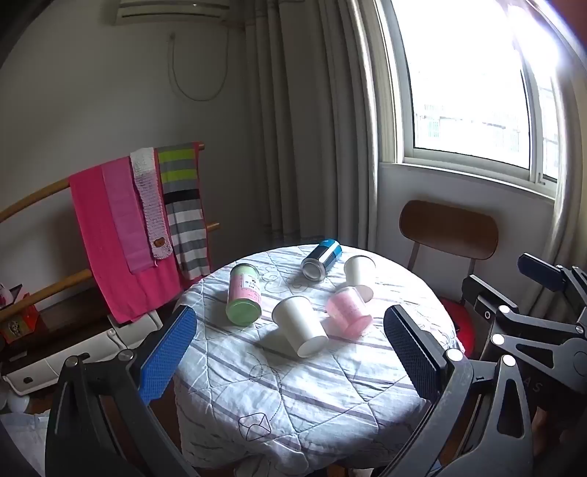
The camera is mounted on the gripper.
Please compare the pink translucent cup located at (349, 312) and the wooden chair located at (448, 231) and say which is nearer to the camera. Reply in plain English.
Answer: Of the pink translucent cup located at (349, 312) and the wooden chair located at (448, 231), the one in front from the camera's view is the pink translucent cup.
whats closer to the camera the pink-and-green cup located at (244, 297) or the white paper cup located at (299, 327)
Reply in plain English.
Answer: For the pink-and-green cup located at (244, 297) versus the white paper cup located at (299, 327), closer to the camera is the white paper cup.
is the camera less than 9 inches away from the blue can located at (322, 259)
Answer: No
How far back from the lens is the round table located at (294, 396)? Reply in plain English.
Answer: The round table located at (294, 396) sits 9.9 inches from the camera.
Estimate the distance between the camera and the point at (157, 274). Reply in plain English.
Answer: The estimated depth of the point at (157, 274) from the camera is 39.8 inches.
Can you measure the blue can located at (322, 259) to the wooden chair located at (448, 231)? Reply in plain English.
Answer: Taking depth into account, the blue can located at (322, 259) and the wooden chair located at (448, 231) are 23.6 inches apart.
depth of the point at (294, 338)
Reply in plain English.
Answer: The z-distance from the camera to the point at (294, 338) is 12.2 inches.
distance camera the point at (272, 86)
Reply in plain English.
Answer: Judging by eye, the point at (272, 86) is 43.8 inches from the camera.
